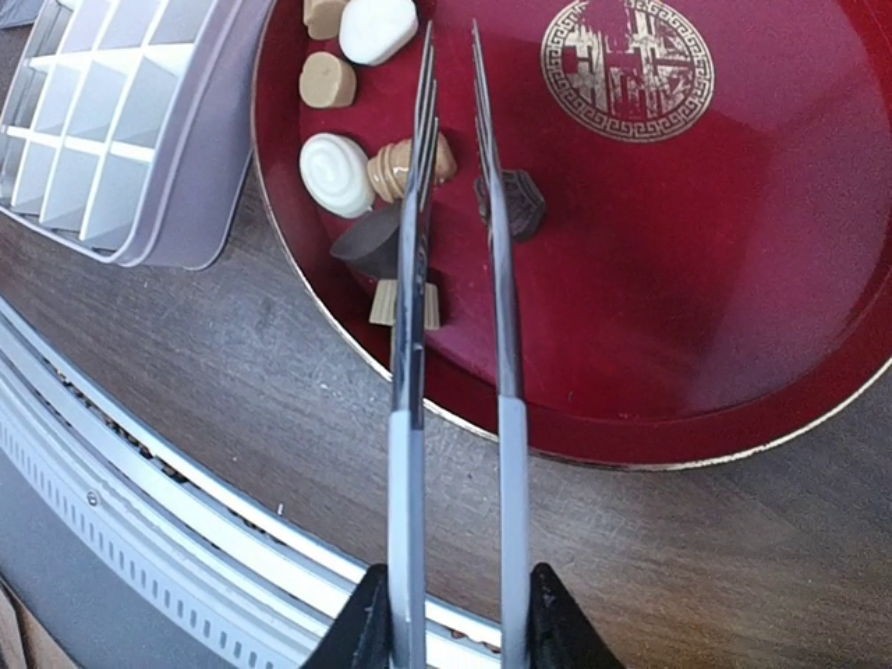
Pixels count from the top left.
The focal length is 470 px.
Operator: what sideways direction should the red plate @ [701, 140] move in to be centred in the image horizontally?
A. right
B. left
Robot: B
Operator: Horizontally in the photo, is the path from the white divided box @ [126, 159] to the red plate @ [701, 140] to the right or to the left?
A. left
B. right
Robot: B
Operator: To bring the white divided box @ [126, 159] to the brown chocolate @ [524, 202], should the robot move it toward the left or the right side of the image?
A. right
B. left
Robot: A
